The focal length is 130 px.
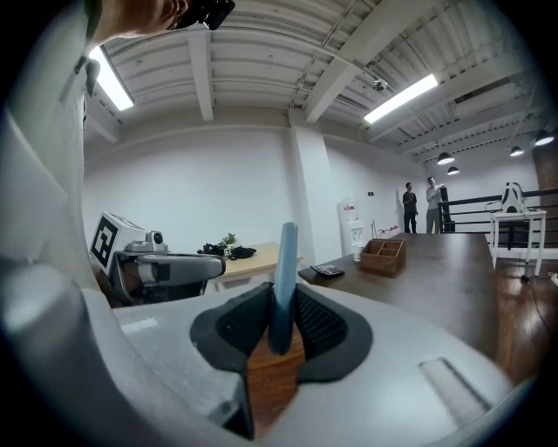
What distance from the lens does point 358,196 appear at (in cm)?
246.1

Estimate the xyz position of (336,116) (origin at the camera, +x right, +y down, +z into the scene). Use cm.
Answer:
(112.3, -209.1, 214.5)

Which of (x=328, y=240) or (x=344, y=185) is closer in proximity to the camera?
(x=328, y=240)

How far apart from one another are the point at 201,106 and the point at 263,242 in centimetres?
206.5

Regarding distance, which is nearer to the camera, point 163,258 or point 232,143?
point 163,258

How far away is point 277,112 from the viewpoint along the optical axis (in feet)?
6.26

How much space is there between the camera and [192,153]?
1.56 m

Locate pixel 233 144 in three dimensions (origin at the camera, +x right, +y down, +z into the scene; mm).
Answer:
(-716, -1127, 1748)

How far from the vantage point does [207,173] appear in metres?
1.64

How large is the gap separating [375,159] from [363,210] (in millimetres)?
1470

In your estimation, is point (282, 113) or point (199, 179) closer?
point (199, 179)

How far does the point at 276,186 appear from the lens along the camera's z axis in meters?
1.96

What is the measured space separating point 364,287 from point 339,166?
244.8 cm

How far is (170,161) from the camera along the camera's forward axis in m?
1.46

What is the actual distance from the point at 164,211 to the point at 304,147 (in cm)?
222.9

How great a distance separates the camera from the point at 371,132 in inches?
95.30

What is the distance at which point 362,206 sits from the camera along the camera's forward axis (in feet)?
8.14
